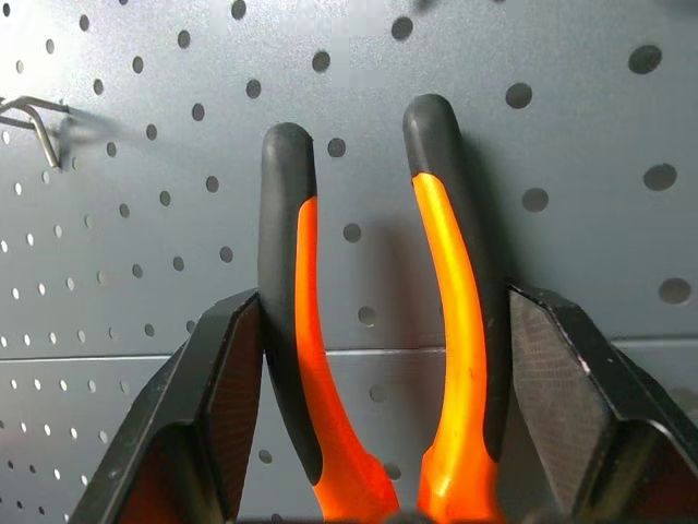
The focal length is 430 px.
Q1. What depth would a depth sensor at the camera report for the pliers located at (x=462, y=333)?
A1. 3.3 inches, roughly.

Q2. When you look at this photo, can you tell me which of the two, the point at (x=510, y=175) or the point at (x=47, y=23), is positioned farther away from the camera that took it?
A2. The point at (x=47, y=23) is further away.

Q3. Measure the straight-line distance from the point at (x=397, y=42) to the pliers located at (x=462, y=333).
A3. About 3.1 inches, straight-line.

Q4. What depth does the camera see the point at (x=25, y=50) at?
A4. I'd estimate 7.2 inches.

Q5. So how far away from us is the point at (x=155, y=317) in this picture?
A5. Estimated at 6.6 inches.

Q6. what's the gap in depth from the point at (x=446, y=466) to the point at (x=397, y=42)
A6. About 1.3 inches further away.

